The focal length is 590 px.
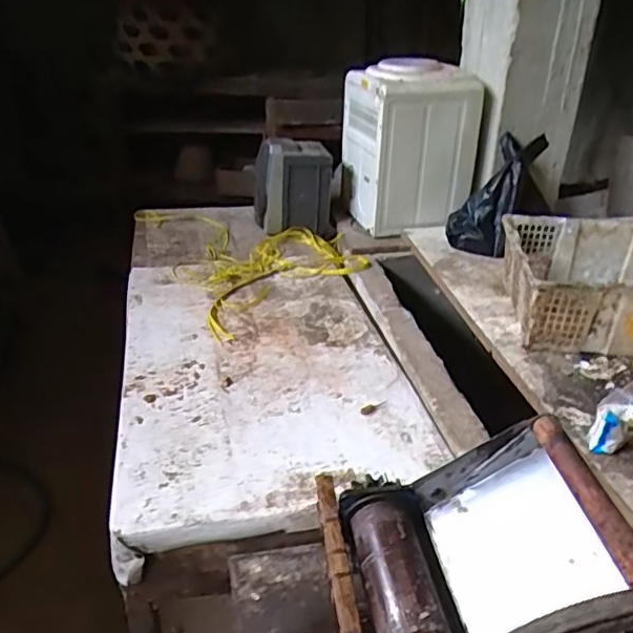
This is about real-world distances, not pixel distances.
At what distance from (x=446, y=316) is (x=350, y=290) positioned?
0.871 feet

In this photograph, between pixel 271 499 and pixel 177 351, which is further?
pixel 177 351

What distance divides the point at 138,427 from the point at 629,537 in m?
0.800

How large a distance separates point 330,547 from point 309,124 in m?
2.571

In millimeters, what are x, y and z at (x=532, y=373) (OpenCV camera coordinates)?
(413, 108, 1131)

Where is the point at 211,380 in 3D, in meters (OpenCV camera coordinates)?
(-0.203, 0.124, 1.137)

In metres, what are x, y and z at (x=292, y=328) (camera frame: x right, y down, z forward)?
(-0.055, 0.026, 1.332)

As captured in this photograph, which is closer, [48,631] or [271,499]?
[271,499]

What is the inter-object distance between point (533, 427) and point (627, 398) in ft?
1.799

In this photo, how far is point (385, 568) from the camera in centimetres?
48.8

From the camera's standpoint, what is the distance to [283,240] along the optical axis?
1.745 metres

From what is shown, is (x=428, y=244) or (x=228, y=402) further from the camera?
(x=428, y=244)

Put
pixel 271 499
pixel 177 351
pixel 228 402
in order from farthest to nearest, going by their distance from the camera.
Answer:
pixel 177 351
pixel 228 402
pixel 271 499

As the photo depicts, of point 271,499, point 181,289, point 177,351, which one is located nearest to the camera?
point 271,499

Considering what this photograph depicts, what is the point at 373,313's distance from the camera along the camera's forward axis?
1385 millimetres

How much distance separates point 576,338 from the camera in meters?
1.169

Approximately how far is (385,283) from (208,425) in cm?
65.0

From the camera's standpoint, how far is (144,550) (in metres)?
0.833

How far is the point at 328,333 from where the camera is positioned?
1.317 meters

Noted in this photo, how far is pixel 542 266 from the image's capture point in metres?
1.438

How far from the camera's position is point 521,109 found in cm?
160.9

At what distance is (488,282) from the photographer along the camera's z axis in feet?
4.791

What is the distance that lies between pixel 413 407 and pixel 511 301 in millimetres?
427
